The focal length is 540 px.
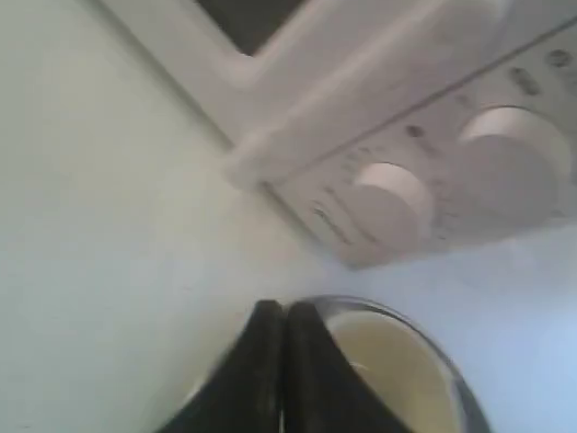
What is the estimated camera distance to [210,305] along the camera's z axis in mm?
342

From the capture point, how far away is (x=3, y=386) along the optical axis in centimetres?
27.7

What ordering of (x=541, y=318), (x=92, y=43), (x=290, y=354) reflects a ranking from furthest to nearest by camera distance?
(x=541, y=318) → (x=92, y=43) → (x=290, y=354)

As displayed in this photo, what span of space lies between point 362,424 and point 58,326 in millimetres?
263

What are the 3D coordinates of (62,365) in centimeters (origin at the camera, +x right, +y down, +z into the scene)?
(-12.1, 8.0, 29.3)

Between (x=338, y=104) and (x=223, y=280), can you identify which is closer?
(x=338, y=104)

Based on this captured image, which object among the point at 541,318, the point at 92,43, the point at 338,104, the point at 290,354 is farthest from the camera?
the point at 541,318

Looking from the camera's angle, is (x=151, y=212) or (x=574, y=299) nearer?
(x=151, y=212)

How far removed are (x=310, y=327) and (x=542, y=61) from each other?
0.14 meters

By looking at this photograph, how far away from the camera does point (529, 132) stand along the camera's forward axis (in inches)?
8.09

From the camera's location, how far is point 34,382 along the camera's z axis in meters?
0.28

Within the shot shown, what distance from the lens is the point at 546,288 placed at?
0.50 m

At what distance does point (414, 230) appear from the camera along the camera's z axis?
279 millimetres

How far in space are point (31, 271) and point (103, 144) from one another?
0.09m

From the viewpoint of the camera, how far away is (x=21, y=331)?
0.945 ft

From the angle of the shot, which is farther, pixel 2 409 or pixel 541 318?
pixel 541 318

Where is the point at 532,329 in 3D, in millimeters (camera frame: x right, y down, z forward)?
(210, 97, 470)

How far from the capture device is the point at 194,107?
37.2 cm

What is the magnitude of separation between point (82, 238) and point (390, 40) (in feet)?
0.68

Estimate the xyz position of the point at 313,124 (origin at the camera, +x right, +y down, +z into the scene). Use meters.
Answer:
(0.013, -0.046, 0.267)

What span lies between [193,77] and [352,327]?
0.597 ft

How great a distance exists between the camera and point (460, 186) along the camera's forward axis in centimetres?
25.1

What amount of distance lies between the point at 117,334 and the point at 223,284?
0.07 metres
